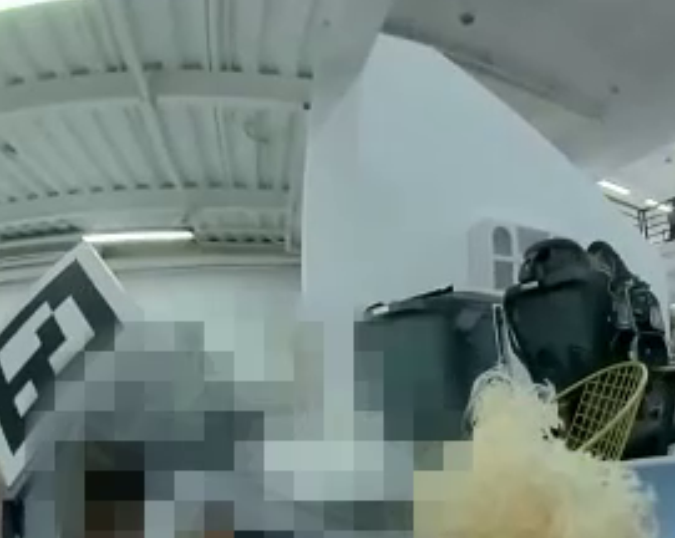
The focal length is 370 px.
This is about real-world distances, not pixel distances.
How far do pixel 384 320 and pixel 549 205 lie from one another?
2.41 m

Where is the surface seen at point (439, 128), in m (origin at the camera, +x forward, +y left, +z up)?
(3.108, -0.749, 1.173)

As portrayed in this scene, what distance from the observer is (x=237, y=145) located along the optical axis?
130.81 inches

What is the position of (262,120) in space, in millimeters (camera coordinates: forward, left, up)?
(3009, 577, 1075)

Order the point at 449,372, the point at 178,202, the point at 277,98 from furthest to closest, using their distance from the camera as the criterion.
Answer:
the point at 178,202, the point at 277,98, the point at 449,372

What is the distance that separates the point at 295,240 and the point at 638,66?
18.745 ft

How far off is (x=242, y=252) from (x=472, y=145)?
3151 millimetres

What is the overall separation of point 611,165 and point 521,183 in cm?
425.1

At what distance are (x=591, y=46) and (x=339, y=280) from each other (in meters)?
5.77

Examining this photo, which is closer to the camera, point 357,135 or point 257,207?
point 357,135

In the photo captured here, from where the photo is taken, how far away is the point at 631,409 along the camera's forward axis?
53.1 centimetres

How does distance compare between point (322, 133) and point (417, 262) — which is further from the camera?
point (417, 262)

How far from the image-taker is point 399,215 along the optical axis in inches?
110.10

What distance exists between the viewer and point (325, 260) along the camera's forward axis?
5.964 feet

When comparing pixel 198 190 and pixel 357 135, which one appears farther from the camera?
pixel 198 190

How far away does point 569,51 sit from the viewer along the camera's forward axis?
16.453ft

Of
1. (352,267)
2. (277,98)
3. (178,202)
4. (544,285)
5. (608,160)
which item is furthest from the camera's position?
(608,160)

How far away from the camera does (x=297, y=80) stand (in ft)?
8.24

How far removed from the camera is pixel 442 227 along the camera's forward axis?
9.395ft

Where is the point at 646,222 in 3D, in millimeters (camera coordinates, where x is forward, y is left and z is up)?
(5290, -5173, 1204)

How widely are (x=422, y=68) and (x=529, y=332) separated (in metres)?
2.84

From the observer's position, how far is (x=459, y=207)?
9.640 feet

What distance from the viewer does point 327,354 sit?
1.71 metres
